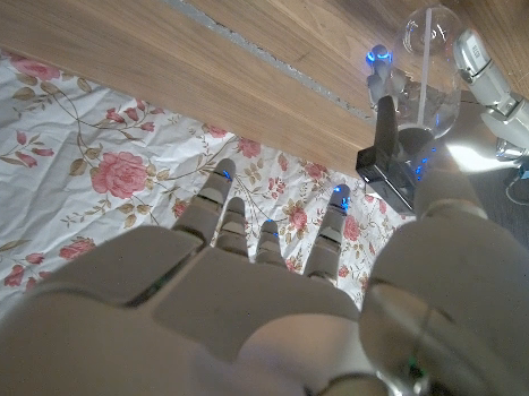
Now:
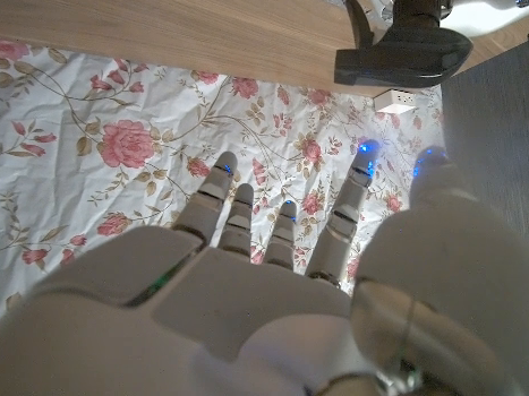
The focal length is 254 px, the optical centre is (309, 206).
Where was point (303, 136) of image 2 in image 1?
[292, 202]
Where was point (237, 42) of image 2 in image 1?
[250, 112]
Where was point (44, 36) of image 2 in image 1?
[79, 68]
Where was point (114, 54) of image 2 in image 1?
[137, 95]
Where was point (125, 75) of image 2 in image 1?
[140, 113]
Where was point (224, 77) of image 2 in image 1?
[232, 135]
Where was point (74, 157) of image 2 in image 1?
[64, 175]
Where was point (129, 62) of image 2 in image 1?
[148, 104]
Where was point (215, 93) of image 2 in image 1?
[220, 147]
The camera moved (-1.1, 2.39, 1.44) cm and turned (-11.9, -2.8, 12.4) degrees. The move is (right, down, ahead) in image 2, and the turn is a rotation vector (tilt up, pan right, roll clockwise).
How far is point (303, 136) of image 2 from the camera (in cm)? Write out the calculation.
Match in image 1: (292, 202)
Lens distortion: small, but non-square pixels can throw off triangulation
Depth by eye ~ 63.8 cm
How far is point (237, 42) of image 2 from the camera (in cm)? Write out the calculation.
Match in image 1: (250, 112)
Lens distortion: small, but non-square pixels can throw off triangulation
Depth by eye ~ 45.3 cm
